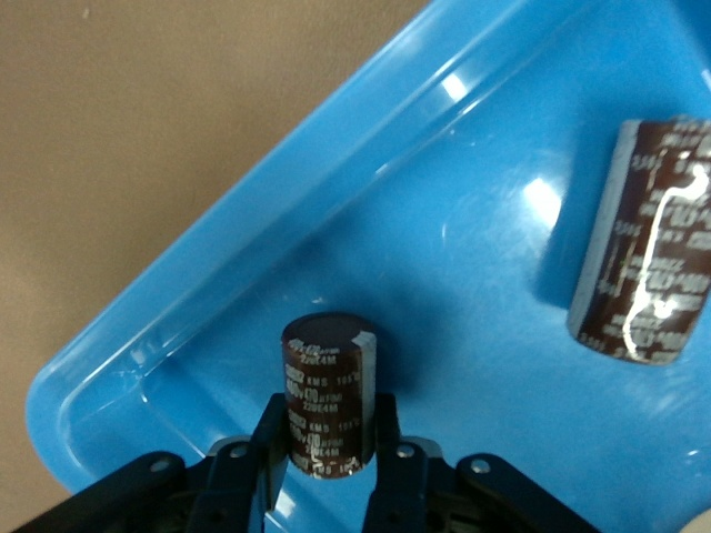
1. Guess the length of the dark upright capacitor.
Roughly 5.2 cm
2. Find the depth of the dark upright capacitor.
Roughly 12.7 cm
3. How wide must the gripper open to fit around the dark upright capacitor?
Roughly 2.8 cm
